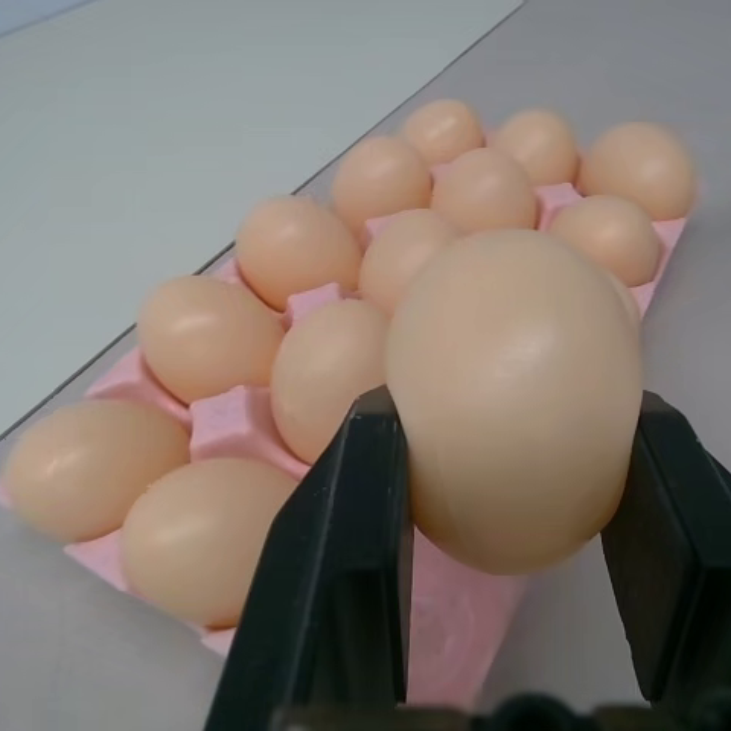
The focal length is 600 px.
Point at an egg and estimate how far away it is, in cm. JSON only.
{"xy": [515, 381], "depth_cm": 7.4}
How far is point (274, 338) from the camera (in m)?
0.178
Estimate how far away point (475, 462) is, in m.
0.075
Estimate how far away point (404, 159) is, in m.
0.225
